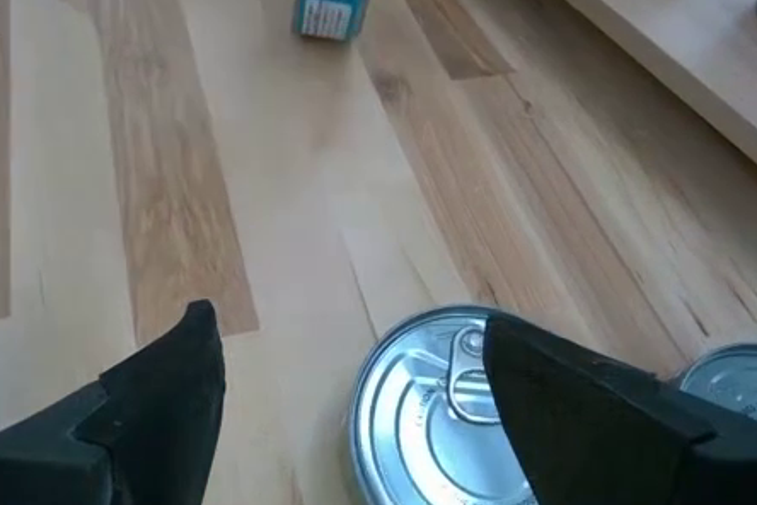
Which way, up or down in its own camera frame, should the end effector shift to point directly at the silver-lidded tin @ (440, 425)? Use a full sentence.
In the camera picture, the vertical way to aim at the silver-lidded tin @ (440, 425) is down.
find the forward offset of the silver-lidded tin @ (440, 425) from the fingertips along the gripper's axis
Use a full sentence.
The fingertips would draw even with the silver-lidded tin @ (440, 425) after a forward move of 42 mm.
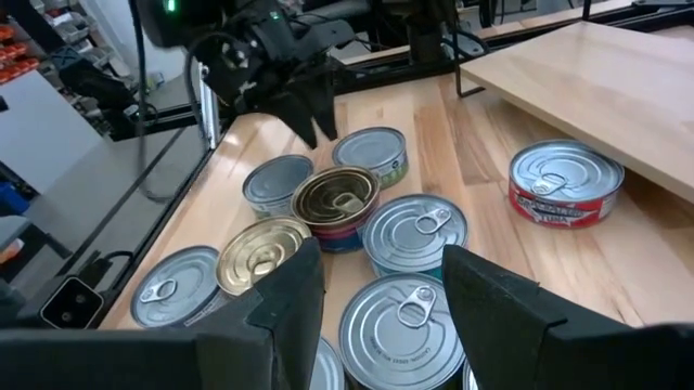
Which way, up or down in its own camera frame, should the end effector shift to point directly at the silver pull-tab tin @ (403, 315)? Use a full sentence.
In the camera picture, the vertical way to aim at the silver pull-tab tin @ (403, 315) is down.
find the forward offset of the silver pull-tab tin @ (403, 315) from the fingertips along the gripper's axis
Use a full sentence.
The fingertips would draw even with the silver pull-tab tin @ (403, 315) after a forward move of 98 mm.
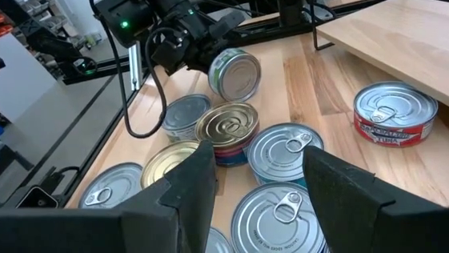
find the forward offset of the green-labelled tin @ (234, 73) from the fingertips along the gripper's axis
Use a full sentence.
The fingertips would draw even with the green-labelled tin @ (234, 73) after a forward move of 283 mm.
